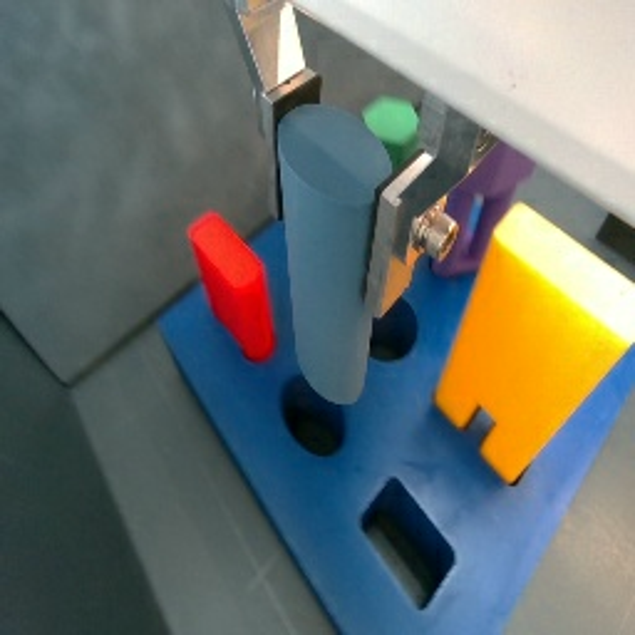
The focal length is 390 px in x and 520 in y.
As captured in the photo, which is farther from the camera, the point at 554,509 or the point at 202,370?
the point at 202,370

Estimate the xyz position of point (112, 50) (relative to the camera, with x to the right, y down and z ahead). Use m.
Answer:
(-0.151, -0.155, 0.295)

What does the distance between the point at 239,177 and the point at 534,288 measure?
0.269 m

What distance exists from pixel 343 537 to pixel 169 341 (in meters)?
0.144

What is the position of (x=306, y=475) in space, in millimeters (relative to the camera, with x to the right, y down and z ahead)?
(-2, 63, 210)

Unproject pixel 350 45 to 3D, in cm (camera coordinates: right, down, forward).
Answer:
(4.2, -21.0, 39.3)

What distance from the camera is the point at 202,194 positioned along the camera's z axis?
0.335 metres

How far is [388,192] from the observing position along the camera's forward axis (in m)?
0.106

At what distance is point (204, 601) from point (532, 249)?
0.222 meters

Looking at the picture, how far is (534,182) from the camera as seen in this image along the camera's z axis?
38.3 cm

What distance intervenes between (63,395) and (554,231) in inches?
12.41

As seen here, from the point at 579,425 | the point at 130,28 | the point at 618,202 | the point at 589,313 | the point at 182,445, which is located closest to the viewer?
the point at 618,202

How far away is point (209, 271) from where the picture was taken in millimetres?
224

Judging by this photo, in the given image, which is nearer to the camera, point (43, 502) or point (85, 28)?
point (43, 502)

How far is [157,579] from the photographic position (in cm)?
23.5

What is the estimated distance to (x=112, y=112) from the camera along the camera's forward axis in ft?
0.975

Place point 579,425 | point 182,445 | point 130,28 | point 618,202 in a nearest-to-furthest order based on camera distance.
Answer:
1. point 618,202
2. point 579,425
3. point 182,445
4. point 130,28

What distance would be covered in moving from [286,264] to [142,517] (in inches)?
6.29

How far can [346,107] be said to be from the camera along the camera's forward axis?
0.395m

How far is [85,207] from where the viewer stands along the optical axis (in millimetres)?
292

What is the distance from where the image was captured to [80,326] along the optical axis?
11.66 inches

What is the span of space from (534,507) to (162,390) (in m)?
0.249

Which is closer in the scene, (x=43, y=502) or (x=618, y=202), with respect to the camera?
(x=618, y=202)
